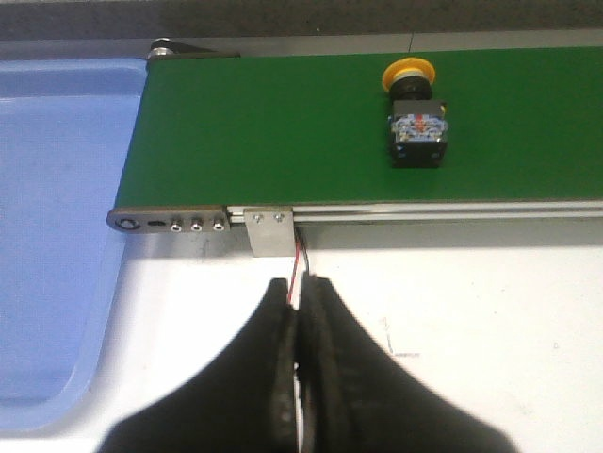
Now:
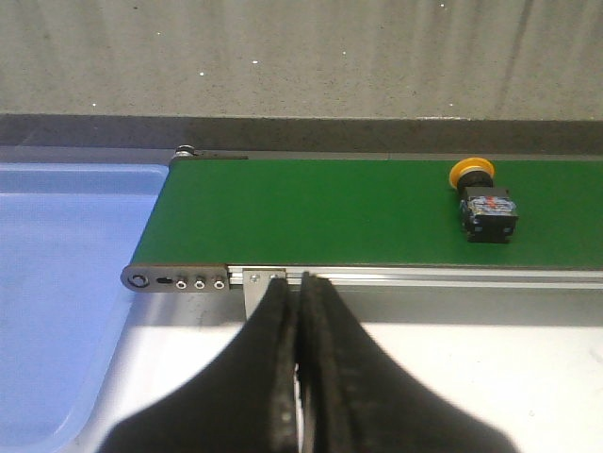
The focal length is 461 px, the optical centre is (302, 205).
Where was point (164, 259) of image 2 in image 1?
[153, 199]
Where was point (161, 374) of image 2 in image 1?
[167, 313]
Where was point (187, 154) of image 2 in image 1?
[166, 51]
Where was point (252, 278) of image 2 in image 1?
[255, 218]
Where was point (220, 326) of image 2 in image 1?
[224, 256]
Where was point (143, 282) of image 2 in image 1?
[133, 225]
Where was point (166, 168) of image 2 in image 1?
[144, 64]
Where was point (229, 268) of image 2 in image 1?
[228, 209]
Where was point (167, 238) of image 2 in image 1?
[153, 171]
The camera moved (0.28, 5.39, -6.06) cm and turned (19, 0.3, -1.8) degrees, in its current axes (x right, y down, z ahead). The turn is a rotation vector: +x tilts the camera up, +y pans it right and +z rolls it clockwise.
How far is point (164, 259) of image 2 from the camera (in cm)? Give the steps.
In image 1: (153, 199)
Lens distortion: small
Corrected for the turn = (153, 199) rotated by (-19, -0.3, 1.8) degrees = (140, 352)
Parallax in y = 352 − 259 = 93 px
Pixels from centre = 352 − 205 = 147 px
Depth = (focal length × move down − pixels from centre × move ahead) / parallax = (461 × 5.39 − 147 × (-6.06)) / 93 = (2484.79 − (-890.82)) / 93 = 3375.61 / 93 = 36.3 cm
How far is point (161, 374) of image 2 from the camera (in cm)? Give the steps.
In image 1: (167, 313)
Lens distortion: small
Corrected for the turn = (167, 313) rotated by (-19, -0.3, 1.8) degrees = (138, 490)
Parallax in y = 490 − 374 = 116 px
Pixels from centre = 490 − 205 = 285 px
Depth = (focal length × move down − pixels from centre × move ahead) / parallax = (461 × 5.39 − 285 × (-6.06)) / 116 = (2484.79 − (-1727.1)) / 116 = 4211.89 / 116 = 36.3 cm
